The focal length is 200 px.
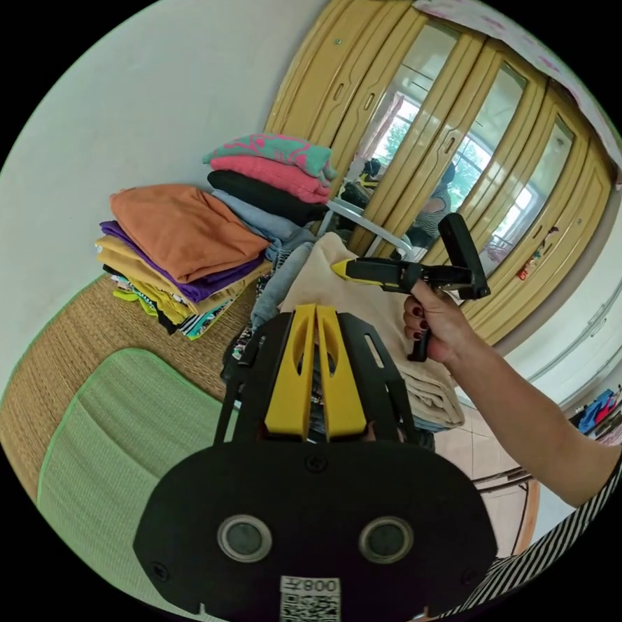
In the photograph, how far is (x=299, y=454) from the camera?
4.8cm

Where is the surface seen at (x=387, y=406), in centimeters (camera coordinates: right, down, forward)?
(2.9, 3.6, 6.5)

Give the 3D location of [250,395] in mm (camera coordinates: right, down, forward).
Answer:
(-24, 33, 70)

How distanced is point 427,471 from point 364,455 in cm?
2.0

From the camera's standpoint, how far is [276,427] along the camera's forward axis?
61mm

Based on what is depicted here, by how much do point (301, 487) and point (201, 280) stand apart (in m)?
0.25

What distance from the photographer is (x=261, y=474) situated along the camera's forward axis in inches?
1.66

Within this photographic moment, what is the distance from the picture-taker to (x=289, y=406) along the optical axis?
0.222 ft

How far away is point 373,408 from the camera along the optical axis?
0.07 meters

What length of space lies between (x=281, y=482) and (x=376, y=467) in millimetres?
27

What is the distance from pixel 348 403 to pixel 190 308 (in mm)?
237

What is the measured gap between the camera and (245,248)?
28.6 centimetres

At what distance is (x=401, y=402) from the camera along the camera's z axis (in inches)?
2.67

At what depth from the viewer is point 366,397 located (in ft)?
0.23

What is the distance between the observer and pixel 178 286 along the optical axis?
211 mm

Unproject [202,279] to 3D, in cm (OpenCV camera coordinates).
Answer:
(-14.2, -4.2, 23.4)

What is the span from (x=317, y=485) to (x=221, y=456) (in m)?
0.03
